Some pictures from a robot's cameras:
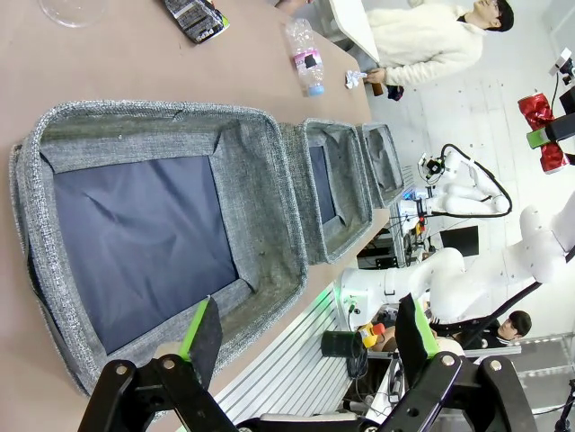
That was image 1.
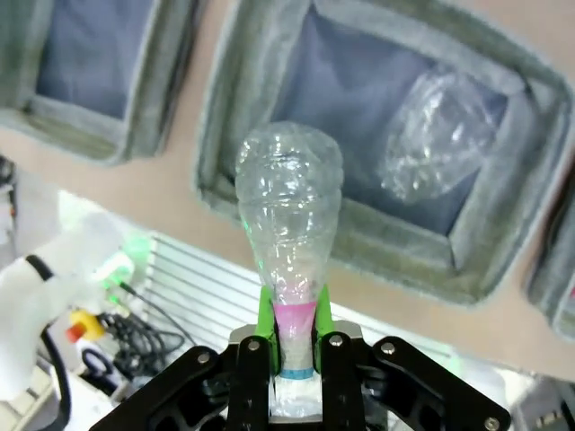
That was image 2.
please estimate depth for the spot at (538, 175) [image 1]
Maybe 2748 millimeters.
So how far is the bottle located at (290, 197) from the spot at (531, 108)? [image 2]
Approximately 272 millimeters.
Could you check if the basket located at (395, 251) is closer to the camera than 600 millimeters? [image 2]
yep
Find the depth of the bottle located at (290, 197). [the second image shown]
Depth: 121 millimeters.
